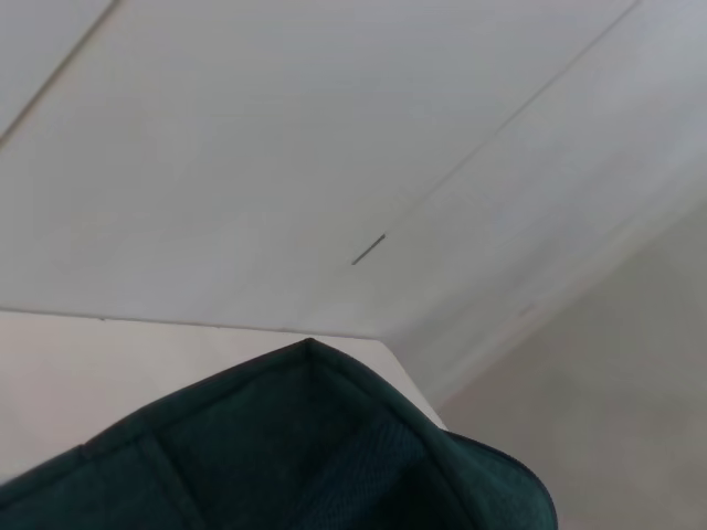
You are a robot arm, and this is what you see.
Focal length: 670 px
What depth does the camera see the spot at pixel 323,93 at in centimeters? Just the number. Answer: 41.2
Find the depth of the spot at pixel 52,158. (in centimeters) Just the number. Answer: 33.2
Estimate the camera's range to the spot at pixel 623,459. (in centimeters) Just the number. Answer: 160.7
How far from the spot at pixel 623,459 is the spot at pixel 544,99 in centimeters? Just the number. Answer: 126.7
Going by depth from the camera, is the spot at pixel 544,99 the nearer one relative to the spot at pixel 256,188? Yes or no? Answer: No
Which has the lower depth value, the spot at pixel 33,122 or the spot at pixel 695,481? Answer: spot at pixel 33,122
